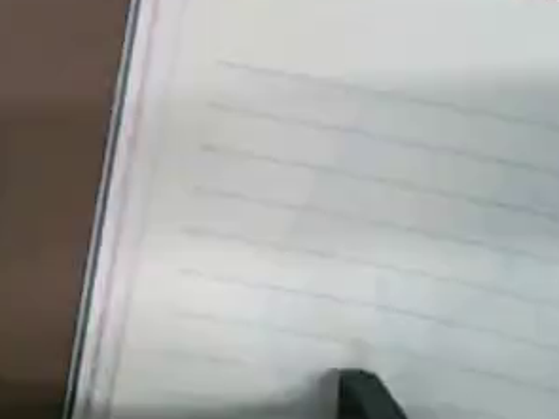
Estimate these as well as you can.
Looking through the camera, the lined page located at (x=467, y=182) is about 0.142 m away.
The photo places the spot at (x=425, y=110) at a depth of 0.139 m.
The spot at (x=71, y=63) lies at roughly 0.134 m from the camera.
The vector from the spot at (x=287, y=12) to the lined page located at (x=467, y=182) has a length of 0.046 m.
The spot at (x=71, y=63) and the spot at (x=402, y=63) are 0.062 m apart.
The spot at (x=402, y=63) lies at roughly 0.137 m from the camera.
